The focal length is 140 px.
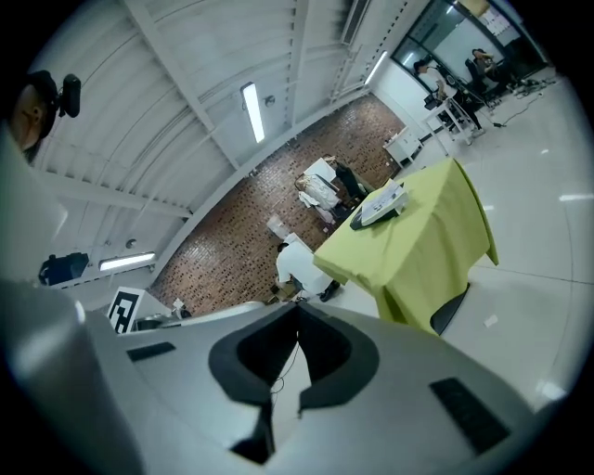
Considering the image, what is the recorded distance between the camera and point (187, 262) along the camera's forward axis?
2837mm

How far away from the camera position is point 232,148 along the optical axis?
8.122 feet

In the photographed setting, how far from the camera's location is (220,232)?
290.0cm

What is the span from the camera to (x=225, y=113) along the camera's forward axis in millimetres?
1555

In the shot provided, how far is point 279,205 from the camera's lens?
301.0 cm

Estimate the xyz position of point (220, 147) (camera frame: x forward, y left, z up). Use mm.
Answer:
(2002, 1336, 1560)

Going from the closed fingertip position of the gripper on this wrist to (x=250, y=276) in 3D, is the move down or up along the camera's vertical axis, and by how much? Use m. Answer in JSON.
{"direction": "down", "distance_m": 0.807}

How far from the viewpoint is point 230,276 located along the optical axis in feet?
9.603

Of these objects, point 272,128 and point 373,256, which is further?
point 272,128

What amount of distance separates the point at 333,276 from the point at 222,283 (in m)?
2.934

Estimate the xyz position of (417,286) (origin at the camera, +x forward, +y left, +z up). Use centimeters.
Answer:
(27.7, -29.7, -12.2)

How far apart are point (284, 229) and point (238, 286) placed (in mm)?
1674

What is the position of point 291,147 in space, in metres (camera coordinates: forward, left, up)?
(3.040, 0.143, 2.174)

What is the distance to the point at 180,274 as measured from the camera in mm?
2821

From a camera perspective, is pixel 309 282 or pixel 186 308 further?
pixel 186 308

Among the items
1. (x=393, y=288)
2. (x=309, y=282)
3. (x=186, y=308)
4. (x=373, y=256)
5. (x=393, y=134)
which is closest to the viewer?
(x=393, y=288)

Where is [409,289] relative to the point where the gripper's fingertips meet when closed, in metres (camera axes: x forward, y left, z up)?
(0.166, -0.275, -0.073)

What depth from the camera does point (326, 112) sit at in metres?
3.114

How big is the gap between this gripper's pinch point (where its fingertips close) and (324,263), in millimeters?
644

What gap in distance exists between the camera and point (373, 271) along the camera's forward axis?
0.338m

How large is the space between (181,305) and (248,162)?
3.961 m

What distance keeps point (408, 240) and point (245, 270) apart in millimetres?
3101

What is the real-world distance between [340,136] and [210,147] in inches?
121.47

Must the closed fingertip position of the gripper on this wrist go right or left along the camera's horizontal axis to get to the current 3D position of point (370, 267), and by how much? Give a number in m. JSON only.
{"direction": "right", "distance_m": 0.209}

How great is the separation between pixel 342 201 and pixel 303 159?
1437mm

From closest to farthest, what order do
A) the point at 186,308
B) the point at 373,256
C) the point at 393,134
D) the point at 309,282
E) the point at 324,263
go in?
the point at 373,256, the point at 324,263, the point at 309,282, the point at 186,308, the point at 393,134

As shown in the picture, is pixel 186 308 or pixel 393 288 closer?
pixel 393 288
